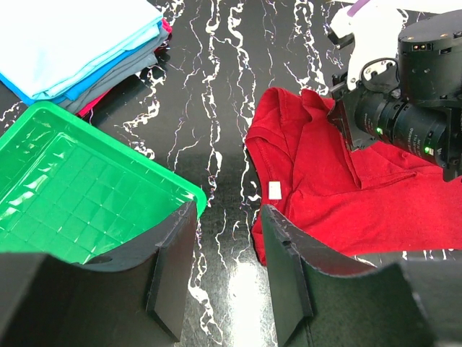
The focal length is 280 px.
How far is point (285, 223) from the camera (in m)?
0.115
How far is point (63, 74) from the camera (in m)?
0.340
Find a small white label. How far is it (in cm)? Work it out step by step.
Position in the image: (275, 193)
Edges: (275, 181), (275, 199)
Size in pixels = 199 − 181 = 18 px
True size ≈ 2.6 cm
Distance = focal length × true size / size in pixels = 280 × 2.6 / 18 = 40.4 cm
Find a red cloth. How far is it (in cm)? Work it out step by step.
Position in the image: (376, 199)
Edges: (252, 124), (448, 247)
Size in pixels = √((448 − 252)² + (247 − 124)²) = 231 px
True size ≈ 36.0 cm
Distance = focal length × true size / size in pixels = 280 × 36.0 / 231 = 43.6 cm
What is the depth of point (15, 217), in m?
0.357
